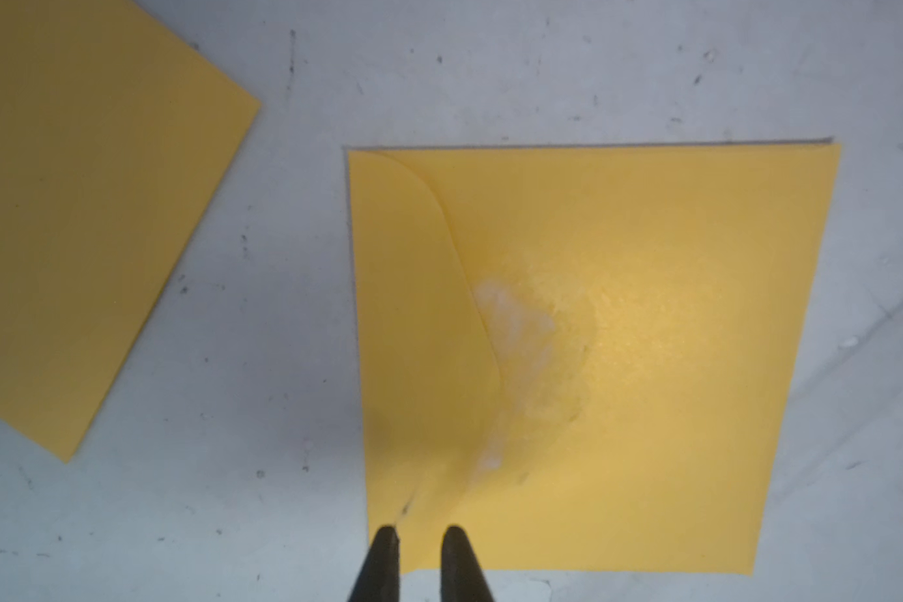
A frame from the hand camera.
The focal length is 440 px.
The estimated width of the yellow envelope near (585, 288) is 10.9 cm.
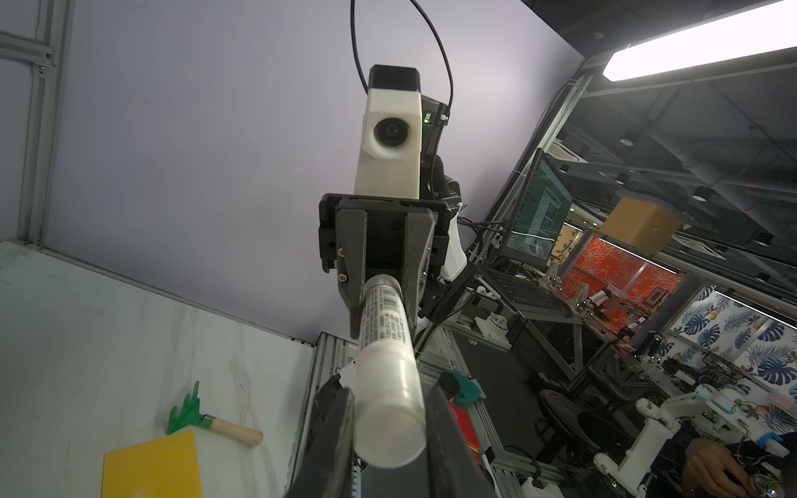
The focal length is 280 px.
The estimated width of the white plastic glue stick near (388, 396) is 2.3 cm.
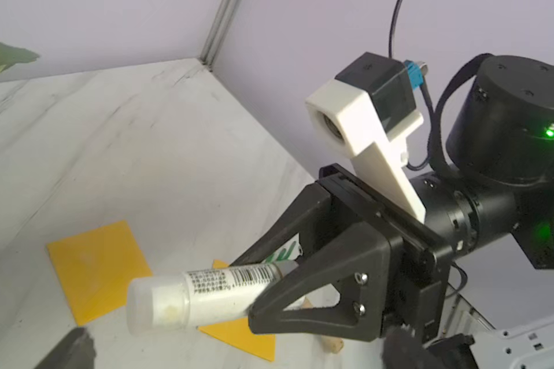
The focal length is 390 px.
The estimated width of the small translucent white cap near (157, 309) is 3.0 cm.
